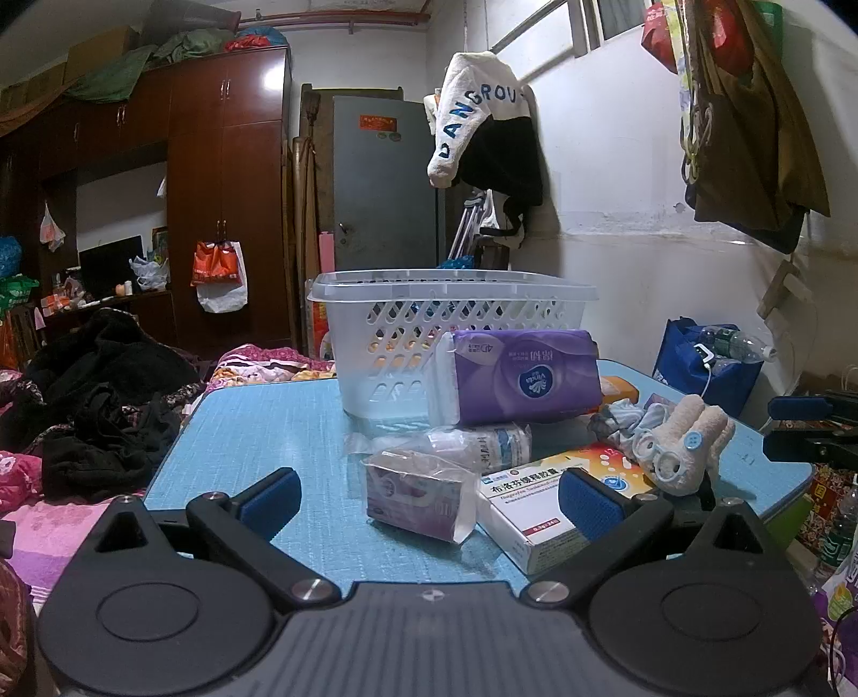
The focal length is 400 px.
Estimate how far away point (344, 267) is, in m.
2.696
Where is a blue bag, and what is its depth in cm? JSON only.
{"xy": [680, 369], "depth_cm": 74.0}
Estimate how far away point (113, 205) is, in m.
2.137
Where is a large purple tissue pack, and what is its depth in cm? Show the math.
Position in the image: (523, 376)
Opposite edges: (510, 331), (514, 420)
Span in pixels = sqrt((514 - 510)**2 + (420 - 331)**2) = 89 px
Physical span ~ 6.6 cm
Distance from the camera = focal length * physical span / span in pixels = 400 * 6.6 / 89 = 29.7 cm
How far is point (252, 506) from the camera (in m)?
0.104
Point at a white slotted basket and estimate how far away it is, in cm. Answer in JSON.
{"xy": [389, 318], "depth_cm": 34.3}
